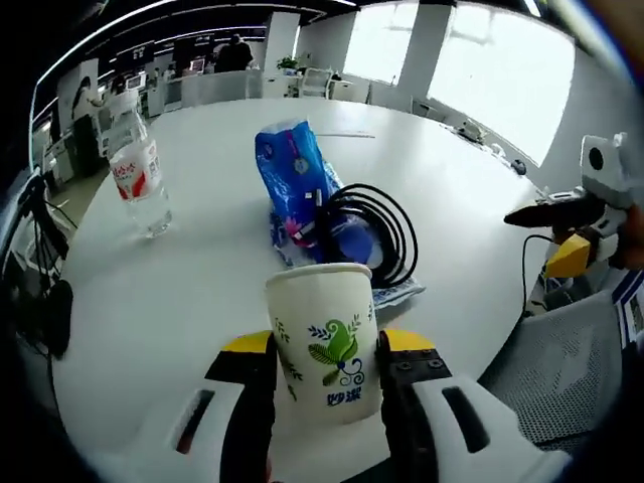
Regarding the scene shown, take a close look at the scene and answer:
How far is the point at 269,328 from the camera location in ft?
0.532

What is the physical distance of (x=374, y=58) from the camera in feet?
8.981

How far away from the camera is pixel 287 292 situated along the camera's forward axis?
0.298ft

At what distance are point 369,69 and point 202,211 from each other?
420.4 centimetres

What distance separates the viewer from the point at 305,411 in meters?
0.079

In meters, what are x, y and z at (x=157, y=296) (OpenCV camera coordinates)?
(-0.169, 0.056, 0.153)

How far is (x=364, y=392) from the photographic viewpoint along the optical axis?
8.1 cm

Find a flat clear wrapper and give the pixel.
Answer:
[399, 292]

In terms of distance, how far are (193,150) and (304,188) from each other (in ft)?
1.098

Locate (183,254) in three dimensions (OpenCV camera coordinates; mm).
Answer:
(-159, 16, 194)

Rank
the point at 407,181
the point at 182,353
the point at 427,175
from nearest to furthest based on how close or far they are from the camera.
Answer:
the point at 182,353 → the point at 407,181 → the point at 427,175

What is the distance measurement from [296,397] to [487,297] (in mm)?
267

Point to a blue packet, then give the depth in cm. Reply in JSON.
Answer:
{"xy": [291, 172], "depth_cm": 21.7}

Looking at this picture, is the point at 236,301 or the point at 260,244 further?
the point at 260,244

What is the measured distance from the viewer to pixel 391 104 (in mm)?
2772

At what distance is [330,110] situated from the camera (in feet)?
2.515

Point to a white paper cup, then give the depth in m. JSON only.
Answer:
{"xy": [324, 343], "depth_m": 0.084}

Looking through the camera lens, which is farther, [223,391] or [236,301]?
[236,301]

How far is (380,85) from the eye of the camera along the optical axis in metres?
2.799

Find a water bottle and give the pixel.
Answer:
(137, 167)

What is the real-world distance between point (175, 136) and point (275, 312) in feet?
2.008
